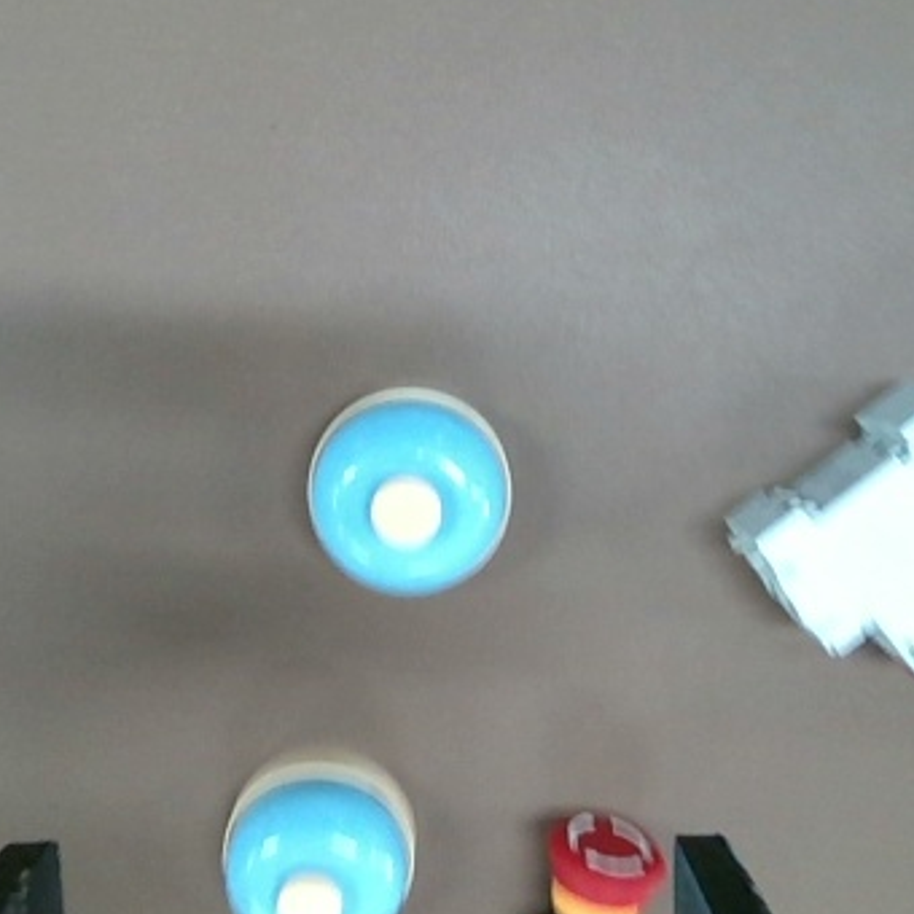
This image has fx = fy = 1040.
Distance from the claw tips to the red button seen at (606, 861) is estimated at 18.2 cm.
